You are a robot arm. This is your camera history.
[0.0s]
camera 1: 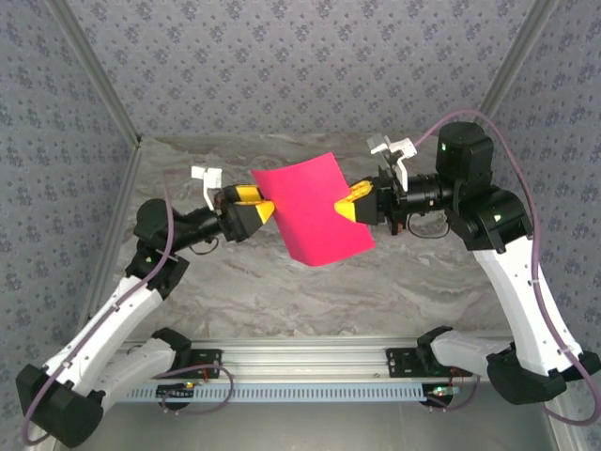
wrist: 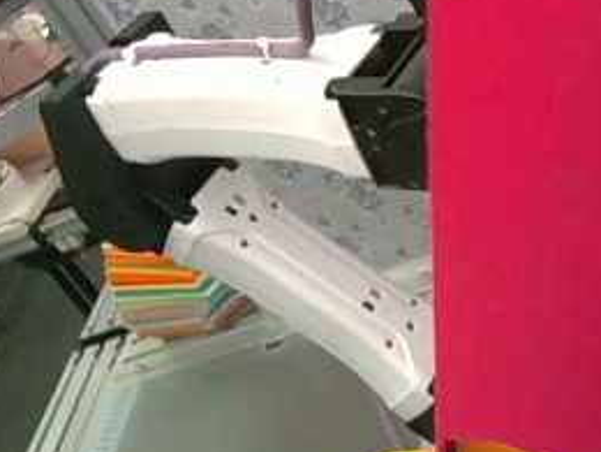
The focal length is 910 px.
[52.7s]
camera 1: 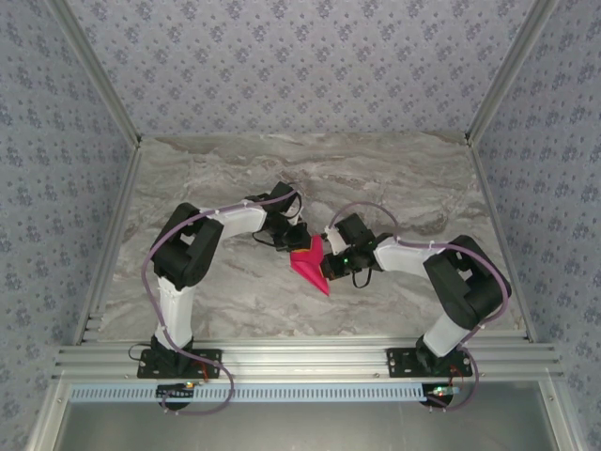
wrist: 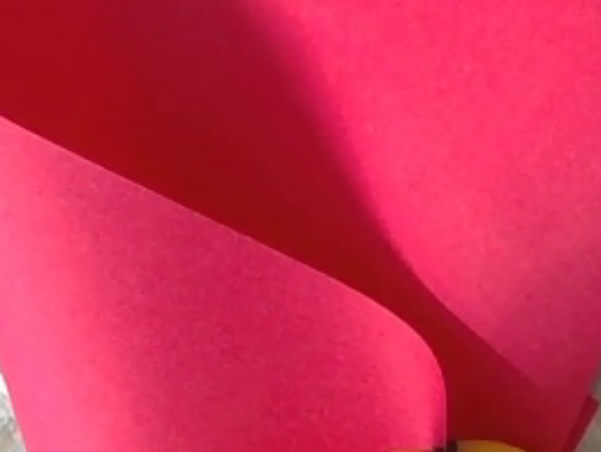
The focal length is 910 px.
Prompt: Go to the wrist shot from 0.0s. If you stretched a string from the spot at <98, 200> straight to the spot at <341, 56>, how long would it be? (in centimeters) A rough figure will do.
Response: 21cm

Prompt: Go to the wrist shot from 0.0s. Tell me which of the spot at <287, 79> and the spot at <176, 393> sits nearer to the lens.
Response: the spot at <287, 79>

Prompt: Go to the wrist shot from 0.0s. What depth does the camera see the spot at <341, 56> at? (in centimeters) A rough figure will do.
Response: 43cm

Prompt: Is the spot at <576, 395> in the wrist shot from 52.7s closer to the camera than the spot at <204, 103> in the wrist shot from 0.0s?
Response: yes

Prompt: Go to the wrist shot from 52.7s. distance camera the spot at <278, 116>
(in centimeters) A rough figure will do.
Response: 10cm

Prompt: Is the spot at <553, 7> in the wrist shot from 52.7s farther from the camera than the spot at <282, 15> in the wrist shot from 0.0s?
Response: no

